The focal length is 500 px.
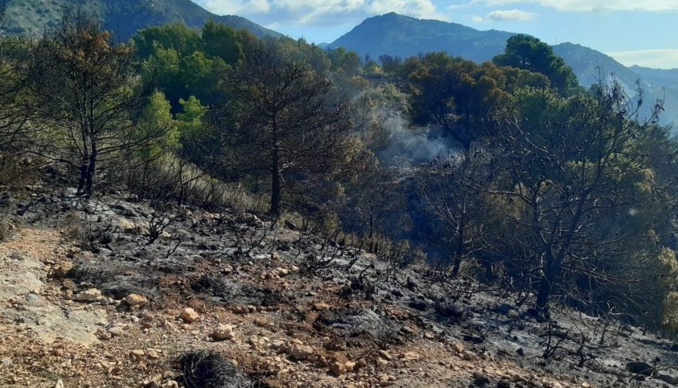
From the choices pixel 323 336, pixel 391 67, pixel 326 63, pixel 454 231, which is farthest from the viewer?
pixel 391 67

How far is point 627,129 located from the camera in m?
10.6

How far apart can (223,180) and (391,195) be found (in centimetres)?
1052

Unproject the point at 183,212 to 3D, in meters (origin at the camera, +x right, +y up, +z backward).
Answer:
(-3.60, -0.44, -11.36)

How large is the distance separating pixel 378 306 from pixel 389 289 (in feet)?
4.07

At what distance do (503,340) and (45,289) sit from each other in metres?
6.48

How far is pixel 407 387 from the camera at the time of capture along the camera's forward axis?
5.18 m

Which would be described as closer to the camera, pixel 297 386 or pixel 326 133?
pixel 297 386

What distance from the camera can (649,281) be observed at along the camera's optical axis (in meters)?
14.1

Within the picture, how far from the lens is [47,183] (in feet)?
38.5

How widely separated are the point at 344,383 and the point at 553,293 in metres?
9.80

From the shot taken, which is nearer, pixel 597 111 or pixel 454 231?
pixel 597 111

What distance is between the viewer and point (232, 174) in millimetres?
17102

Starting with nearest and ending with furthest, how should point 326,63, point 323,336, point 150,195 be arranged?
point 323,336, point 150,195, point 326,63

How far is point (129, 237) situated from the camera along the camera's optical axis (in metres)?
8.82

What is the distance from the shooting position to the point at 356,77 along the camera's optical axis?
45916 mm

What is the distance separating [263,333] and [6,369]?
8.56 ft

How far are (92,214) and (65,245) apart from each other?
2.13 meters

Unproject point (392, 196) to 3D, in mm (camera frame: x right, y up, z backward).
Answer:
(2693, -99, -25194)

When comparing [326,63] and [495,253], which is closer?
[495,253]

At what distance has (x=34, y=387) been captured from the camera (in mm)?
3994

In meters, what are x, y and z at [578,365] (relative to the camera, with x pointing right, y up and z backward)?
(3.36, -2.41, -7.14)

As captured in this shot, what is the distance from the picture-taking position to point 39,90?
1101 centimetres
